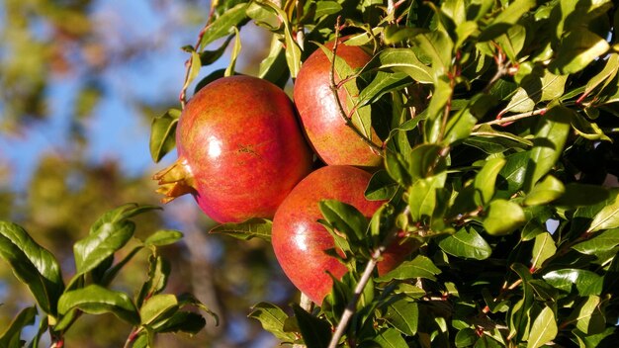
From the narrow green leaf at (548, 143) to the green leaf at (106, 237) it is 0.23 metres.
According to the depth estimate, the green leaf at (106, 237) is 0.55 metres from the camera.
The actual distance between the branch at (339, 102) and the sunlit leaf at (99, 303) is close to 0.18 metres.
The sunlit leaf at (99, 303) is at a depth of 0.53 metres.
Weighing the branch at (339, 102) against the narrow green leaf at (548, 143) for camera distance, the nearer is the narrow green leaf.
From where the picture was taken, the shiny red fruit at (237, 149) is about 0.64 metres away.
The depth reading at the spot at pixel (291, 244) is 0.62 metres.
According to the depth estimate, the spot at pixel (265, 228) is 0.66 metres from the camera.
